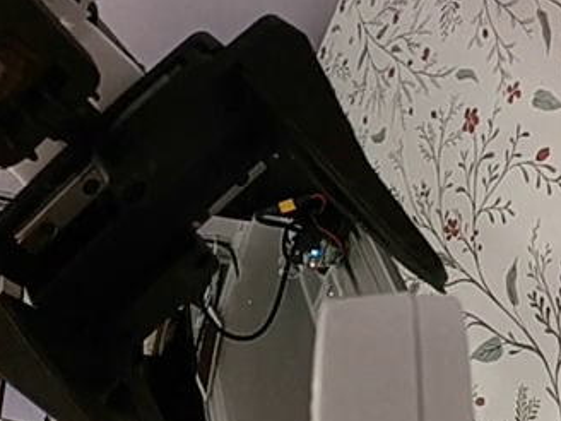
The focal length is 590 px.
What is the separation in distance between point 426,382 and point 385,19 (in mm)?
528

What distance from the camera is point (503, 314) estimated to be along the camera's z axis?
0.33 metres

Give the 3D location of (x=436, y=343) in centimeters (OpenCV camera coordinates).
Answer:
(1.9, 1.7, 7.0)

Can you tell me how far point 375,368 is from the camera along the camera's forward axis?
69 millimetres

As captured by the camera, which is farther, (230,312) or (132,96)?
(230,312)

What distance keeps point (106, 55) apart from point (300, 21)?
1.894ft

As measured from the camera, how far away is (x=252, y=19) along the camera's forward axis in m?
0.73

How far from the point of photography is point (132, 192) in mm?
174

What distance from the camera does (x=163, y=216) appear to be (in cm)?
19.7

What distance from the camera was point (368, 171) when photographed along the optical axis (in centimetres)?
14.6

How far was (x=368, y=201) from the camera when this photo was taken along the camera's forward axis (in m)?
0.14

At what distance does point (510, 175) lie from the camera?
340 millimetres

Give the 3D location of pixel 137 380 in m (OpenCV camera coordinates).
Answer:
(-0.050, 0.058, 0.193)

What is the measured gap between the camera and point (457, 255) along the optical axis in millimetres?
380

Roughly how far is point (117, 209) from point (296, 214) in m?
0.43

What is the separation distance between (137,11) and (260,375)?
485 mm

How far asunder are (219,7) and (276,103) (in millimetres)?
613

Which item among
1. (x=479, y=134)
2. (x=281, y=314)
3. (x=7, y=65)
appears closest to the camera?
(x=7, y=65)

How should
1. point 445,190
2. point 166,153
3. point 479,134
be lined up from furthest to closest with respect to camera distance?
1. point 445,190
2. point 479,134
3. point 166,153

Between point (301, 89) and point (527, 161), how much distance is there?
0.22 metres

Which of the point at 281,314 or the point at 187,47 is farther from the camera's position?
the point at 281,314

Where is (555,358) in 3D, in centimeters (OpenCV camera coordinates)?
(14.3, 8.2, 28.1)

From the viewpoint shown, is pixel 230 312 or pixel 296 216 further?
pixel 230 312
